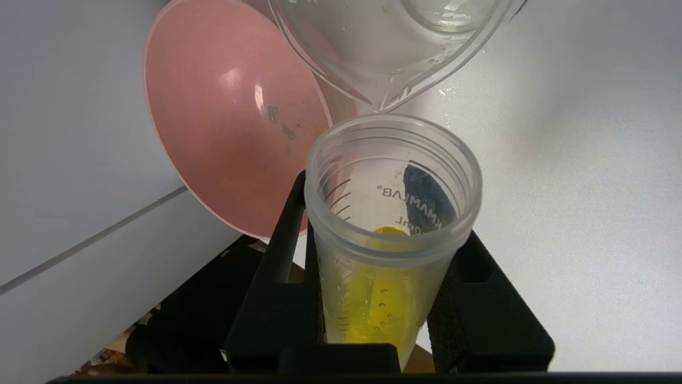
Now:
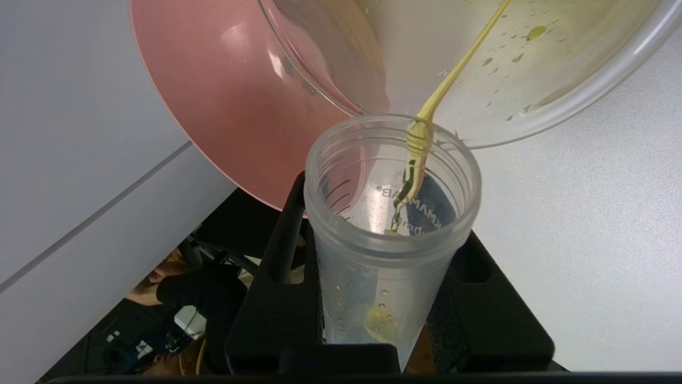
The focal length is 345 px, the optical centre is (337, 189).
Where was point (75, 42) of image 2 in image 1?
[82, 77]
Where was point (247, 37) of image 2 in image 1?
[239, 80]
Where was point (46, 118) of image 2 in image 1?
[35, 141]
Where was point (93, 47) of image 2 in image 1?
[97, 85]
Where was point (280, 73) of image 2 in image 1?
[263, 114]
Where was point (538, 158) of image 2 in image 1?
[491, 184]
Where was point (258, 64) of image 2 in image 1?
[245, 106]
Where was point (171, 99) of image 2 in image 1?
[163, 128]
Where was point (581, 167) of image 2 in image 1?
[527, 189]
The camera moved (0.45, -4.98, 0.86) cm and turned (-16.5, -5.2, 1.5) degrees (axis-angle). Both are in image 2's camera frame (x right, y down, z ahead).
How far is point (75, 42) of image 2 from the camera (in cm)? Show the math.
Same point in image 1: (82, 77)
Lens distortion: small
With the camera's turn undone = (82, 77) rotated by (16.5, 5.2, -1.5) degrees = (92, -28)
Parallax in y = -28 - 42 = -70 px
Pixels from centre = -28 - 189 = -217 px
Depth = (focal length * move down - pixels from centre * move ahead) / parallax = (345 * (-4.98) - (-217) * 0.86) / (-70) = (-1718.1 - (-186.62)) / (-70) = -1531.48 / (-70) = 21.9 cm
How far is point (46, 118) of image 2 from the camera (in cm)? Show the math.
Same point in image 1: (35, 141)
Lens distortion: small
With the camera's turn undone = (35, 141) rotated by (16.5, 5.2, -1.5) degrees = (63, 48)
Parallax in y = 48 - 118 = -70 px
Pixels from centre = 48 - 189 = -141 px
Depth = (focal length * move down - pixels from centre * move ahead) / parallax = (345 * (-4.98) - (-141) * 0.86) / (-70) = (-1718.1 - (-121.26)) / (-70) = -1596.84 / (-70) = 22.8 cm
